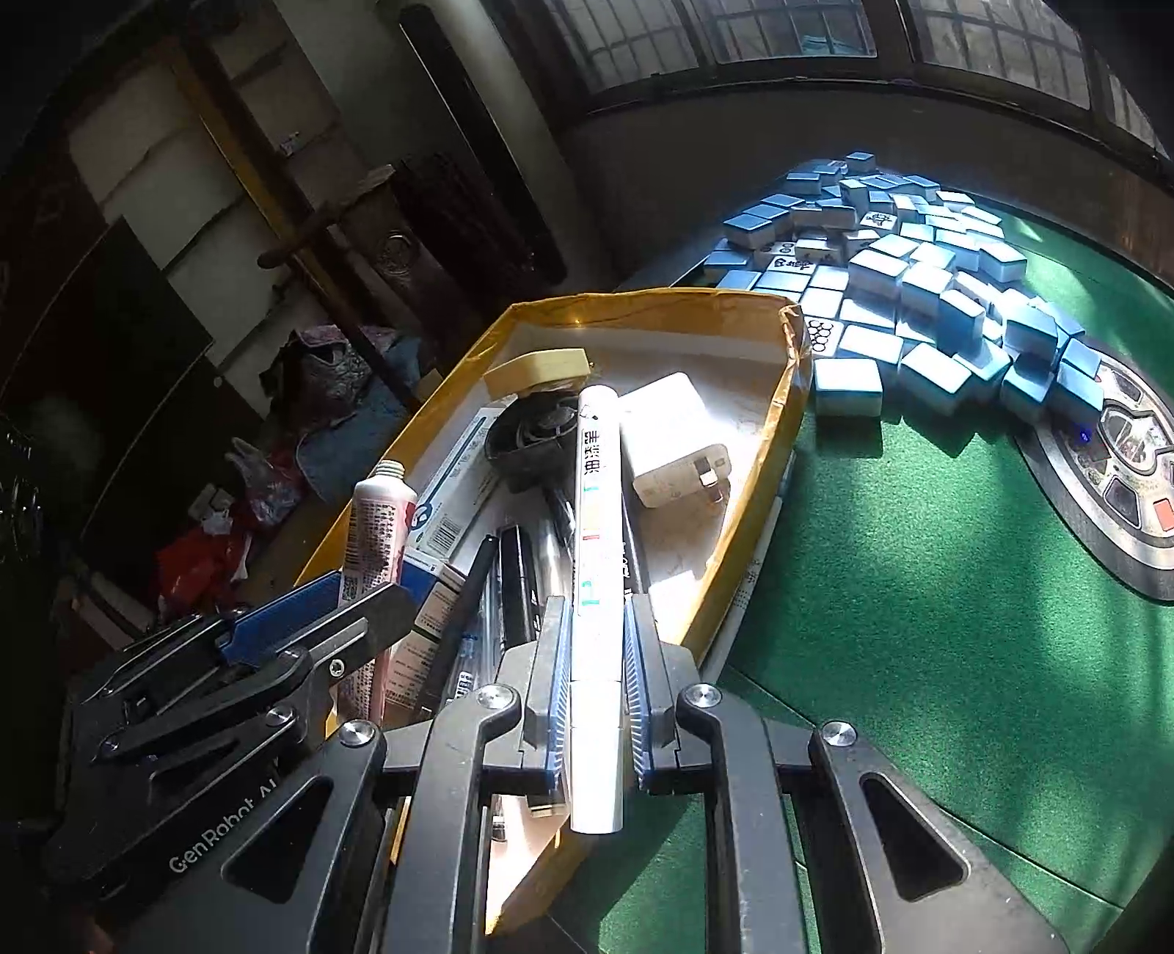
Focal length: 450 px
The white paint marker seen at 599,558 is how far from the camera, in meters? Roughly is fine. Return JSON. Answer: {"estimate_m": 0.13}
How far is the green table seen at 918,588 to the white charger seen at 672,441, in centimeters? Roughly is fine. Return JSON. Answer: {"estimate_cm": 14}
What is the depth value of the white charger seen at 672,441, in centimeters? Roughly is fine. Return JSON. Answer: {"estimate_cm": 20}
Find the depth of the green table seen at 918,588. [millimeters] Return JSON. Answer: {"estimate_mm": 163}
